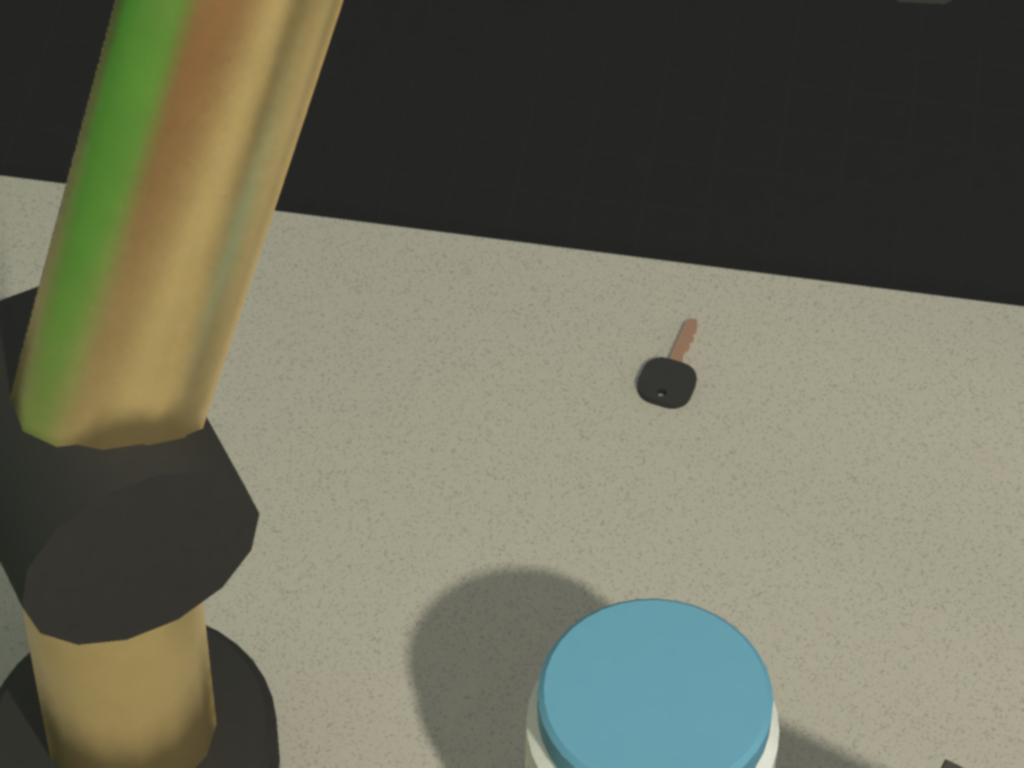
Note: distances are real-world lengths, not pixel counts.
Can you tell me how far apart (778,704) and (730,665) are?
151 millimetres

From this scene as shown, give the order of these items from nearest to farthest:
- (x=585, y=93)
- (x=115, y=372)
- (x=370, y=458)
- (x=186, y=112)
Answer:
(x=186, y=112) < (x=115, y=372) < (x=370, y=458) < (x=585, y=93)

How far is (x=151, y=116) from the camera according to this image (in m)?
0.885

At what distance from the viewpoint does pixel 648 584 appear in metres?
1.227

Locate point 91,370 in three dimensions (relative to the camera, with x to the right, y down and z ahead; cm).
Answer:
(-12.8, -0.4, 95.1)

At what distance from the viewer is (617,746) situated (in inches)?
40.44

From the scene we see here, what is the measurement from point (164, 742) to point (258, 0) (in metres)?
0.344

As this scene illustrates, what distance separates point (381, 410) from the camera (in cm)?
128.0

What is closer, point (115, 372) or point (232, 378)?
point (115, 372)

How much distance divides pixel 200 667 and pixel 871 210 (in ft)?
4.274

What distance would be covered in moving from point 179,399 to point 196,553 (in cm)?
6.3

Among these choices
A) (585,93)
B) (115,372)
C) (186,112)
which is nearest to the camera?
(186,112)

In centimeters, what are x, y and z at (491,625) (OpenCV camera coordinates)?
(-0.8, 9.4, 121.4)

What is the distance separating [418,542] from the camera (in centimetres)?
123.8

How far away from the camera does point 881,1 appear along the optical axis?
2.461 m

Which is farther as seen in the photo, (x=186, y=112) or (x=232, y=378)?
(x=232, y=378)

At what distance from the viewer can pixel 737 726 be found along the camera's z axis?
1.033 meters

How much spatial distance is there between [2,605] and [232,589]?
90 mm

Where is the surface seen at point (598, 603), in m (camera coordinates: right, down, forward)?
(0.034, 0.086, 1.221)

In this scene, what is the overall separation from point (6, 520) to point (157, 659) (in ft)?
0.345

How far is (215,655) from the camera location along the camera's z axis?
3.811ft

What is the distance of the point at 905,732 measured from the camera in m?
1.186

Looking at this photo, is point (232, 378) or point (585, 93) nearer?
point (232, 378)
